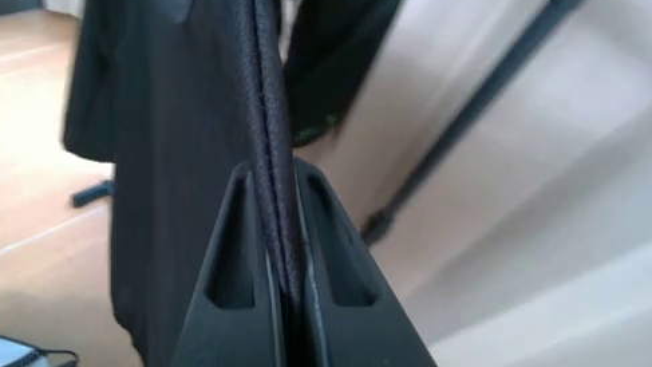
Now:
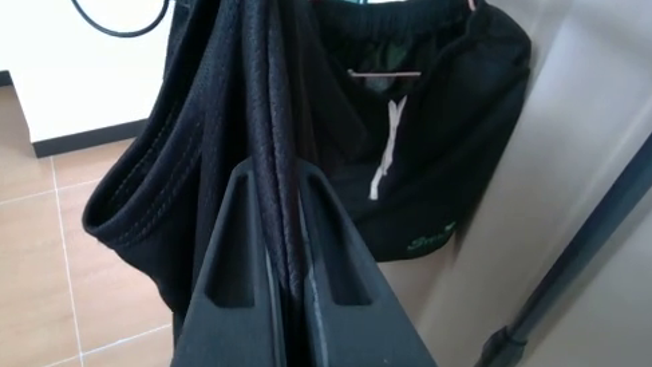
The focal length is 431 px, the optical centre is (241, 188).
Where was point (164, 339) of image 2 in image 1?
[59, 239]
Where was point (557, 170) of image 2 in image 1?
[425, 67]
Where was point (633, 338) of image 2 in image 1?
[464, 204]
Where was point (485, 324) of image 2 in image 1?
[356, 201]
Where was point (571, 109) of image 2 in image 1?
[442, 9]
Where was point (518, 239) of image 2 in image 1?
[388, 127]
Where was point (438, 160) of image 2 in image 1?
[326, 55]
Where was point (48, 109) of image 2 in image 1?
out of view
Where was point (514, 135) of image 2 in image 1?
[393, 32]
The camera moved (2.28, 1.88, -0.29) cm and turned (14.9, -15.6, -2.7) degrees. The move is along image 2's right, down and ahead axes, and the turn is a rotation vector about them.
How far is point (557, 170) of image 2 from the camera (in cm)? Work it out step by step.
Same point in image 1: (425, 67)
Lens distortion: too large to triangulate
Estimated depth: about 59.1 cm
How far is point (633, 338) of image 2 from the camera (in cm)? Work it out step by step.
Same point in image 1: (464, 204)
Lens distortion: too large to triangulate
Estimated depth: about 60.2 cm
